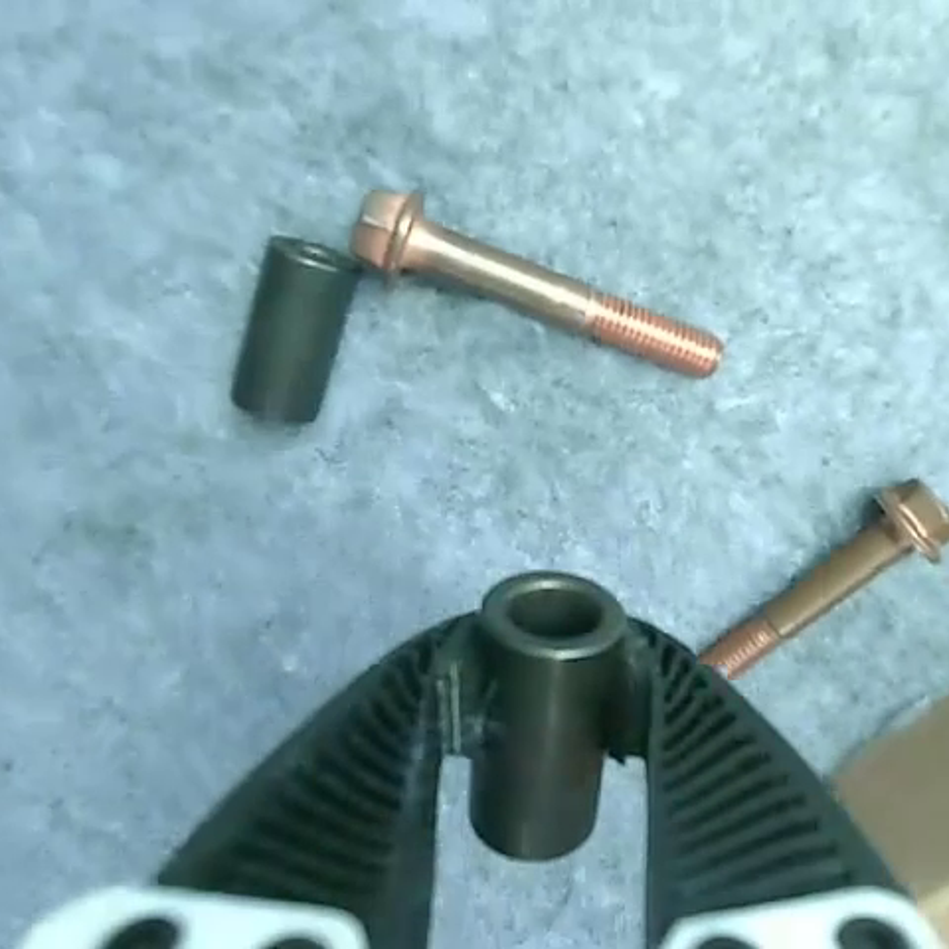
**Question:** Is the dark cylindrical metal sleeve at x=536, y=809 less than 3 cm in width? (yes/no)
**Answer:** Yes.

**Question:** Which vertical direction in the frame gets the long copper bolt at x=396, y=238 over to the dark cylindrical metal sleeve at x=536, y=809?
**Answer:** Down.

